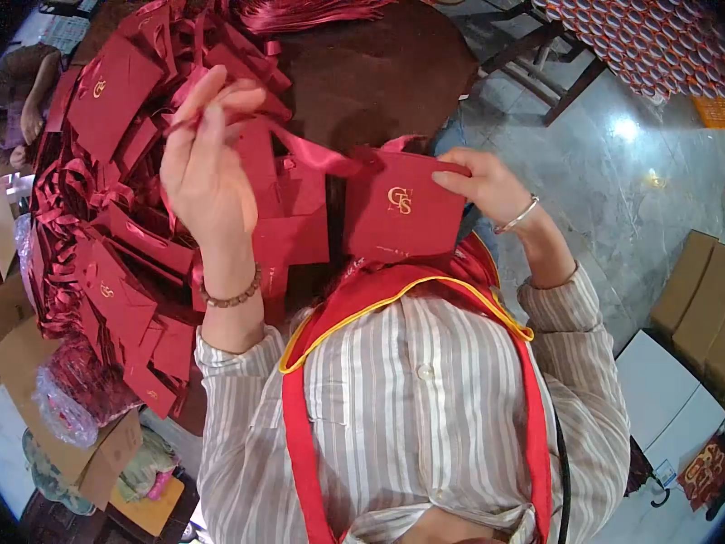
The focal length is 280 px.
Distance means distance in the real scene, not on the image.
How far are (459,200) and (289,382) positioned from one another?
23.9cm

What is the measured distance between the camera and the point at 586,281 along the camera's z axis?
0.237m

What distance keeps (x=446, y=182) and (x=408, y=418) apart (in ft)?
0.716

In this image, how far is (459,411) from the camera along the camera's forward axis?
0.154m

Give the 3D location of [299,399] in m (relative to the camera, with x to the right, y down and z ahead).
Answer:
(-0.044, 0.089, 0.176)

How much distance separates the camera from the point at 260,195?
32.5cm

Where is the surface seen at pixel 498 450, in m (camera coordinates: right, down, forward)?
(0.087, 0.115, 0.136)

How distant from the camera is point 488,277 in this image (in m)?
0.406

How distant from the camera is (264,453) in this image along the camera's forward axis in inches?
6.61

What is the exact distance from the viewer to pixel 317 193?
12.72 inches

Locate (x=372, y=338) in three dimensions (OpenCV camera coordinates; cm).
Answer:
(0.7, 4.5, 18.6)

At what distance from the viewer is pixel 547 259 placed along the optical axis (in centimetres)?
24.4

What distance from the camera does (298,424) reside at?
6.48 inches

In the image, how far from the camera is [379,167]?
0.294 metres
